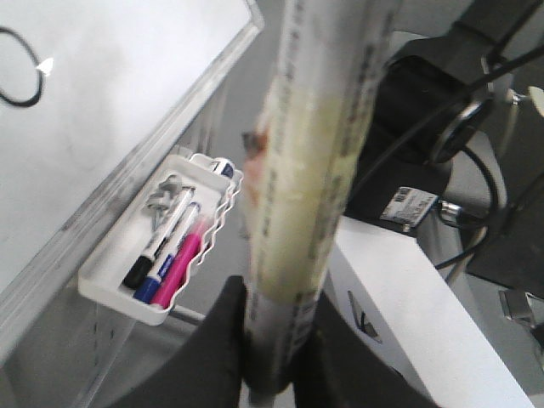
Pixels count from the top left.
In this image, the depth of the marker barrel at [314, 170] is roughly 5.8 cm.
The range from the camera to the white tray at [103, 285] is 37.4 cm.
Between the white box at [408, 315] and the point at [144, 111], the lens is nearest to the point at [144, 111].
Measured point to point, the white tray at [103, 285] and the marker barrel at [314, 170] are 36.3 cm apart.
